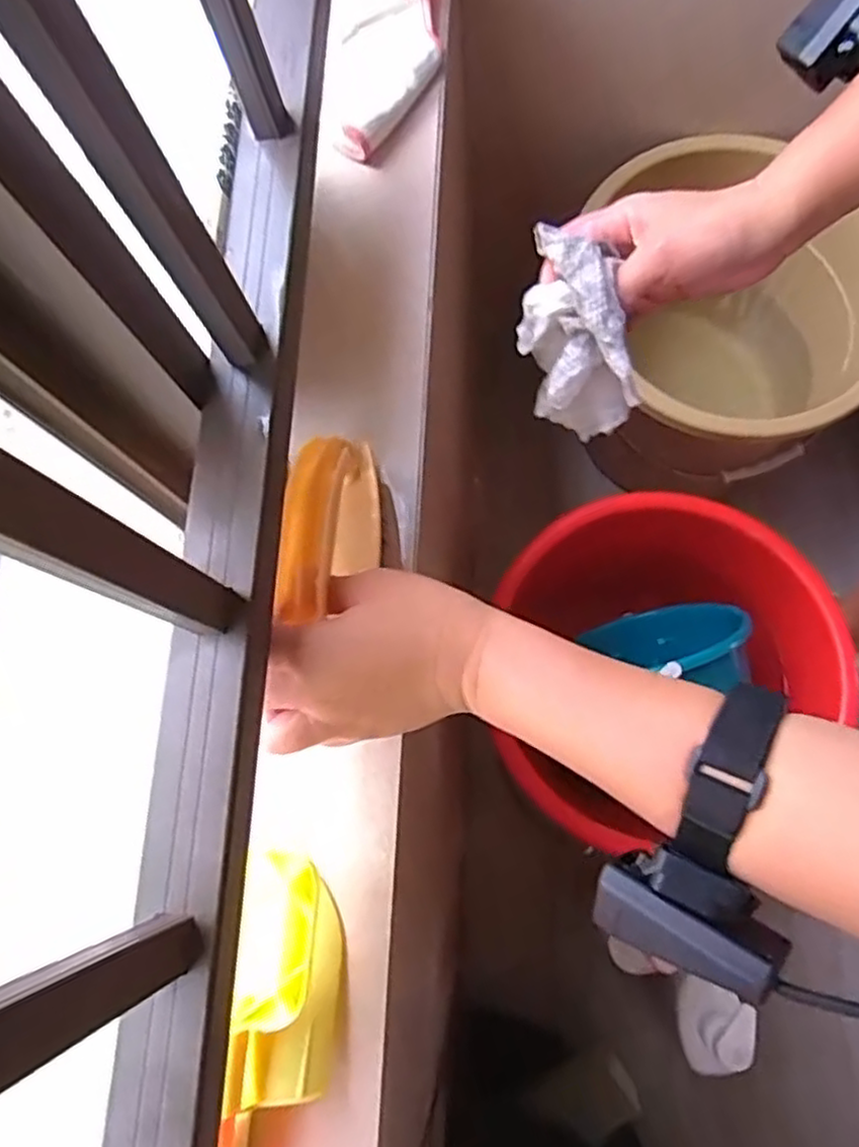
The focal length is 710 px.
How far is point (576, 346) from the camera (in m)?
0.42
